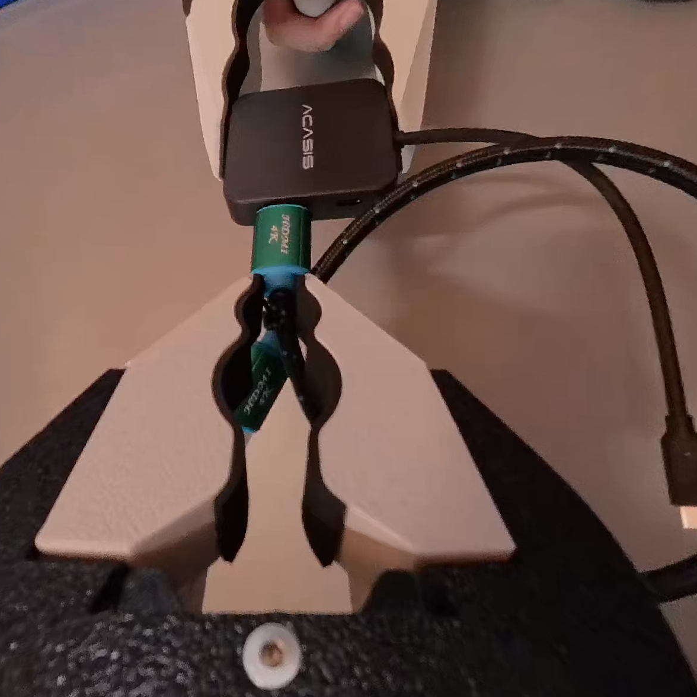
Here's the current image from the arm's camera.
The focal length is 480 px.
So how far away from us is the spot at (321, 408) in this picture? Reply in plain English.

It's about 116 mm away.

The spot at (515, 501) and the spot at (636, 426): how much farther off is the second one? Reply in plain English.

Around 197 mm deeper.

Can you tell me which is farther away, the spot at (405, 332) or the spot at (54, 453)? Reply in plain English.

the spot at (405, 332)

Tell me which of the spot at (498, 490) and the spot at (228, 656) is more distant from the lens. Reply in plain English.

The spot at (498, 490) is further.

Determine the distance from the spot at (405, 332) to the spot at (228, 656). Reply in plain English.

About 242 mm.

I want to know how far the spot at (54, 453) is from the spot at (636, 426). Reply in plain English.

I'd say 277 mm.

